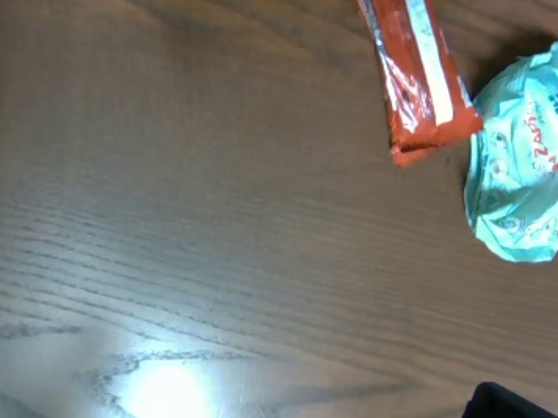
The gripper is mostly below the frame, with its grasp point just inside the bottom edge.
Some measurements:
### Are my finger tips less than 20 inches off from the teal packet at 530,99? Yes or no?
yes

